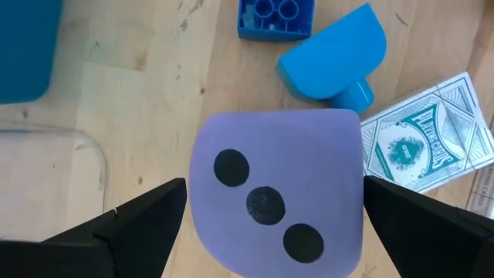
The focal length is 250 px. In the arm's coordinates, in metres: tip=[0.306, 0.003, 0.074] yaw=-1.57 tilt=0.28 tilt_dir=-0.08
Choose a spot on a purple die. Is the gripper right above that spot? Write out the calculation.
Purple die: at (278, 189)
Going straight down, the gripper lands at: (272, 185)
Error right in the image ≈ 0.002 m
Error up in the image ≈ 0.000 m
Image right, in the arm's axes = (cos(yaw), sin(yaw)) = (cos(-1.57), sin(-1.57)) = (0.001, -1.000)
Image up, in the arm's axes = (-sin(yaw), cos(yaw)) = (1.000, 0.001)
Move = error right * image right + error up * image up = 0.002 * (0.001, -1.000) + 0.000 * (1.000, 0.001) = (0.000, -0.002) m
Goal = tip + move = (0.306, 0.003) + (0.000, -0.002) = (0.306, 0.001) m
Length of the move = sqrt(0.000^2 + (-0.002)^2) = 0.002 m
Lined up (within 0.02 m)? 0.002 < 0.02, so yes
